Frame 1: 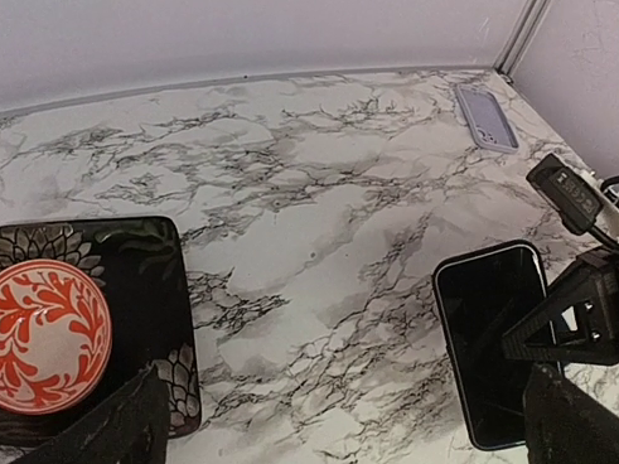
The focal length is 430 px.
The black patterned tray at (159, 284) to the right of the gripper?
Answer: No.
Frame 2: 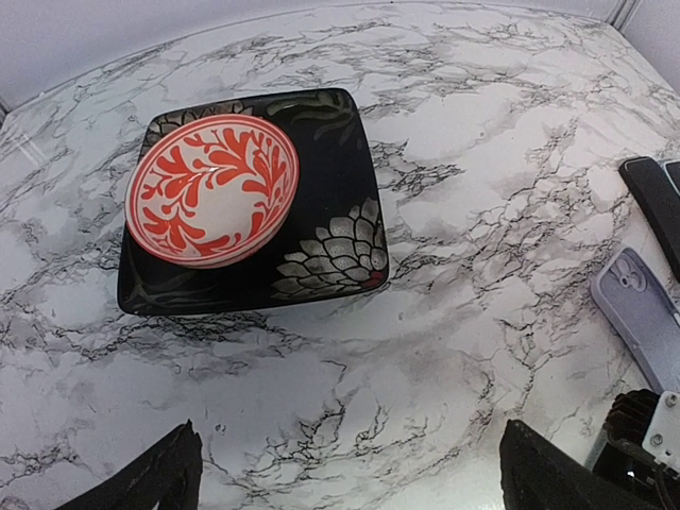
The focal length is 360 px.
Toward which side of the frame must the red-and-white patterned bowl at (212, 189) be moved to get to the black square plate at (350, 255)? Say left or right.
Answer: Right.
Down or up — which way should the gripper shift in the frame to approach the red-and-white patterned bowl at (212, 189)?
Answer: Up.
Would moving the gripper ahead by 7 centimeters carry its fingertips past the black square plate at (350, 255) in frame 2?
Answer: No.
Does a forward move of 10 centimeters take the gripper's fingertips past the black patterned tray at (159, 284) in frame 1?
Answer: No.
